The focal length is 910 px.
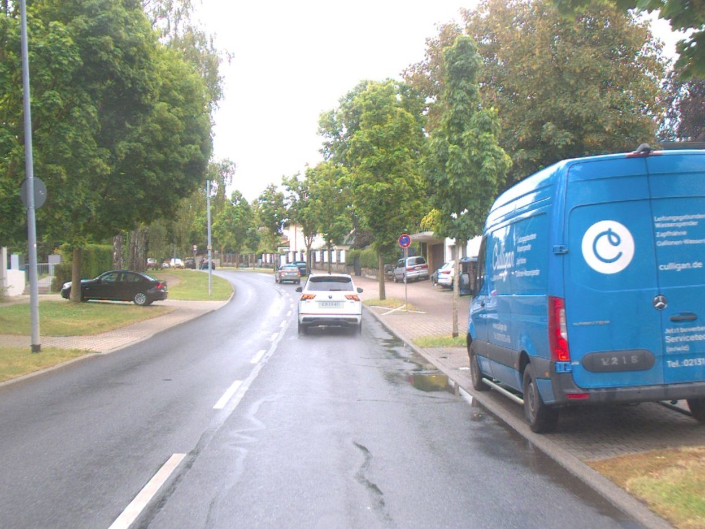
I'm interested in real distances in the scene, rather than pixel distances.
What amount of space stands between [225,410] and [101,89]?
51.3 feet

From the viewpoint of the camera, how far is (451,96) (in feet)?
72.9

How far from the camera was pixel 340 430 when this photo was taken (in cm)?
958

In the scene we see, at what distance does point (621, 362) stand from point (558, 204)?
1496 millimetres

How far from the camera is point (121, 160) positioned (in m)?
27.4

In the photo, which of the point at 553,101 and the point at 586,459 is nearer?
the point at 586,459

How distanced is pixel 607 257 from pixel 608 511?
2.16 meters

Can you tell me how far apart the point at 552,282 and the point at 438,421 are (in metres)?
2.47

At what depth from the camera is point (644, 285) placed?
327 inches

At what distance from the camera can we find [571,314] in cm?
835

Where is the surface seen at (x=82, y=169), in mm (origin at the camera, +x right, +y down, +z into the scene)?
(-7228, -2421, 24410)

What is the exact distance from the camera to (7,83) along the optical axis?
74.9 feet

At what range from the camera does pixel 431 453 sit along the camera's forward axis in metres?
8.43

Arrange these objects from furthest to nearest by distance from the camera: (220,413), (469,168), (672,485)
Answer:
(469,168) > (220,413) > (672,485)

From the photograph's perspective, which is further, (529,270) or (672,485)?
(529,270)

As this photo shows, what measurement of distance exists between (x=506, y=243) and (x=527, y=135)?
70.5 ft

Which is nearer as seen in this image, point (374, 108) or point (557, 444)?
point (557, 444)

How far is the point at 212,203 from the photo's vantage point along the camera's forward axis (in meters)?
53.2

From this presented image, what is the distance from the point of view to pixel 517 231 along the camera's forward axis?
10.2 metres

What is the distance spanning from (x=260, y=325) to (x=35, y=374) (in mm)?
15143

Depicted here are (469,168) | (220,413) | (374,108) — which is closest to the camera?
(220,413)

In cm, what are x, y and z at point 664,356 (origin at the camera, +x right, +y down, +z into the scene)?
(282, 79, 827)

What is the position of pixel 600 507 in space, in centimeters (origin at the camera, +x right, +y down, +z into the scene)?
(220, 205, 807)
